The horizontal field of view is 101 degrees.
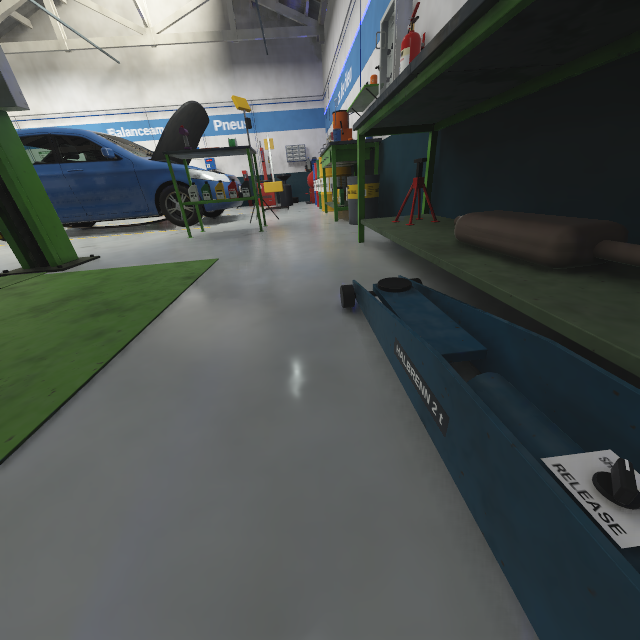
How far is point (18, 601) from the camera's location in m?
0.33

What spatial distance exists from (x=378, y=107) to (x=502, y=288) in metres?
1.19

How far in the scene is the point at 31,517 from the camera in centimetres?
42.3

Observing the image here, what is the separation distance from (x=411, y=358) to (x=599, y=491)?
0.29 metres

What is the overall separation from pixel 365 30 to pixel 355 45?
614 millimetres

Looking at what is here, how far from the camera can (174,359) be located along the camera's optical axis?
805 mm

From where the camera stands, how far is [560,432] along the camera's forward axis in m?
0.34

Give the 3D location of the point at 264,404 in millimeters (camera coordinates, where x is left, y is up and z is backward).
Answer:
(129, -196, -609)

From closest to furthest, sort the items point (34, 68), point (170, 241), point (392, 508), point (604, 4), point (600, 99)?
1. point (392, 508)
2. point (604, 4)
3. point (600, 99)
4. point (170, 241)
5. point (34, 68)

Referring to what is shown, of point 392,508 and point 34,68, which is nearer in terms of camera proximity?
point 392,508

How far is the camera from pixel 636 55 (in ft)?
2.62

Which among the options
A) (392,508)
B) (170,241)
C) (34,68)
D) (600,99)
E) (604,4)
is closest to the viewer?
(392,508)

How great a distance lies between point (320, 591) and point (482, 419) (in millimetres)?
288

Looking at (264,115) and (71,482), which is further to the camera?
(264,115)

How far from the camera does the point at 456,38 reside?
0.71 m

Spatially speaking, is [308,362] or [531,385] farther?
[308,362]

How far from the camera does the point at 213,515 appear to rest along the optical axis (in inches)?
16.01

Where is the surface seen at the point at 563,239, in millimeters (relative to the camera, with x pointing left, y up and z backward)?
(-636, 210, -687)

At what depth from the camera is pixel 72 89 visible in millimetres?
7001

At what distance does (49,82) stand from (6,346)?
10554mm

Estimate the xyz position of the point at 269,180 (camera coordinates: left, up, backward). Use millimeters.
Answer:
(1464, 4044, -7620)

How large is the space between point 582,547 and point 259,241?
2.65 m

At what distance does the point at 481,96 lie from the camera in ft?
4.16
